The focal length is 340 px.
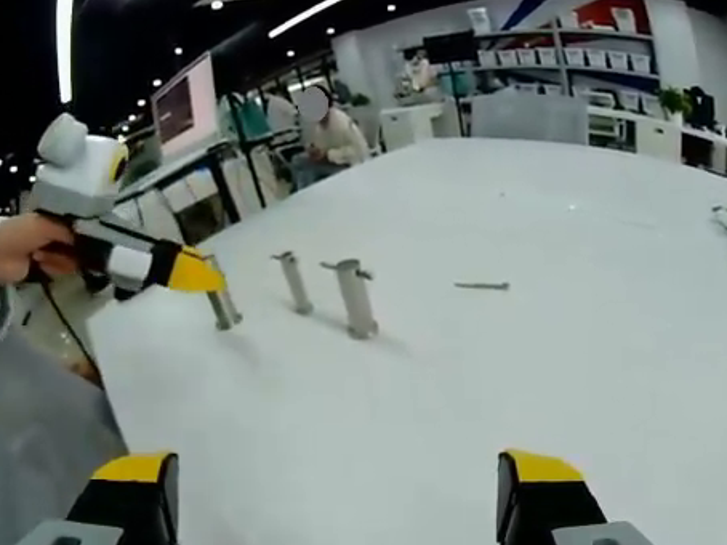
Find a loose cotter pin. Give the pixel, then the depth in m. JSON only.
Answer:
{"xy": [484, 287], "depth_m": 0.308}

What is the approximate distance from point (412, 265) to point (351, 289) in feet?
0.43

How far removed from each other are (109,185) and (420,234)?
358mm

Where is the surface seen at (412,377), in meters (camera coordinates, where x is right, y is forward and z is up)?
(0.036, 0.231, -0.073)

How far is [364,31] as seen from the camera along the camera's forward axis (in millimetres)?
4996

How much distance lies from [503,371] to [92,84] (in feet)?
18.29

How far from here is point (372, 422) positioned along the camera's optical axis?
7.97 inches

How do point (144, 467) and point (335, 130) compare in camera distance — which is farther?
point (335, 130)

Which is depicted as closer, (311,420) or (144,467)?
(144,467)

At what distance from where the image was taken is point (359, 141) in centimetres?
223.5

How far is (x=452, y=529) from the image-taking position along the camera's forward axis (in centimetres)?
13.0

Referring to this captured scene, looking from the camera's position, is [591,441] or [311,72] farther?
[311,72]

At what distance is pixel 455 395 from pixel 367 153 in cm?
228.3

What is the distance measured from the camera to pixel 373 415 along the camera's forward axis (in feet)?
0.68

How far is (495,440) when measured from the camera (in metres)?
0.17

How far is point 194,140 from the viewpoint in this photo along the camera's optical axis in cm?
75.6

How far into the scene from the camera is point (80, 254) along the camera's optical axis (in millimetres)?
187

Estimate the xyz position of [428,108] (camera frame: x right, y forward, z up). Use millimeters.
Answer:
(751, 3433, 1832)
